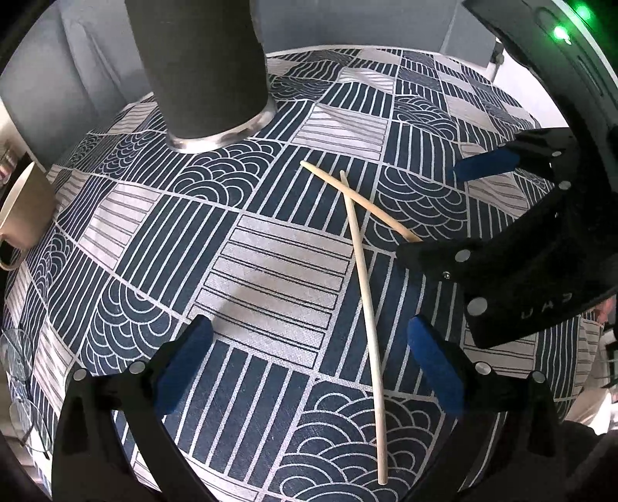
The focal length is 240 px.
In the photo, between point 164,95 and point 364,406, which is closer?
point 364,406

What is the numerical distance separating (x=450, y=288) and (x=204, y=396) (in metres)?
0.147

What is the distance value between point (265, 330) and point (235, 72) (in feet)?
0.588

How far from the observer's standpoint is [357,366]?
104mm

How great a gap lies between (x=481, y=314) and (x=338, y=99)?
24.2 cm

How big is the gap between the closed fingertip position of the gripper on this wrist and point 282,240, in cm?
4.4

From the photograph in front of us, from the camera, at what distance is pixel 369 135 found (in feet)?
0.595

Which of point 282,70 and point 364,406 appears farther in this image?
point 282,70

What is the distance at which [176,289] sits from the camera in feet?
0.400

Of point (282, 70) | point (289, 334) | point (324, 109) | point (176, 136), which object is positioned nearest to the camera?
point (289, 334)

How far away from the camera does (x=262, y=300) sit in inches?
4.71

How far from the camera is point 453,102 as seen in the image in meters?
0.235

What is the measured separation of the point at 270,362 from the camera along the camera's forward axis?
0.346ft

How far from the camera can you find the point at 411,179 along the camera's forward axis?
158 millimetres

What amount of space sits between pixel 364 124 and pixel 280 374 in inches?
8.10

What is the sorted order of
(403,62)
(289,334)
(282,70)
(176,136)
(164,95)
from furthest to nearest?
(403,62)
(282,70)
(176,136)
(164,95)
(289,334)

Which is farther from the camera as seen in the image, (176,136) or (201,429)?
(176,136)

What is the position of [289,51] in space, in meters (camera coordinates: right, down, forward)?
(-0.033, -0.346, 0.302)

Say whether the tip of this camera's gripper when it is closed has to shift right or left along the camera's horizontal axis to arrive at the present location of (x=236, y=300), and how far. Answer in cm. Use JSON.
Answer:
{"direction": "left", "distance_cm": 3.7}

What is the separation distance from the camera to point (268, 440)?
0.283 feet

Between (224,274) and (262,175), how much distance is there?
7.5 centimetres

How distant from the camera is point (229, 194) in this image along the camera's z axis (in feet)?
0.502

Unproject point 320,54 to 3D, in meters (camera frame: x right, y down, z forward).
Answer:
(0.021, -0.331, 0.298)

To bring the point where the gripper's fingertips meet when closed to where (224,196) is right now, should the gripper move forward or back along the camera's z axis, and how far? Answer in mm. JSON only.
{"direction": "forward", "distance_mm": 21}

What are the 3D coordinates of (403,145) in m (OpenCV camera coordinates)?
(0.082, -0.091, 0.178)

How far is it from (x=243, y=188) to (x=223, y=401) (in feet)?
0.431

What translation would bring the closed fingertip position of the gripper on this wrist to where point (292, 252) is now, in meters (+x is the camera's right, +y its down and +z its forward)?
(-0.008, -0.034, 0.002)
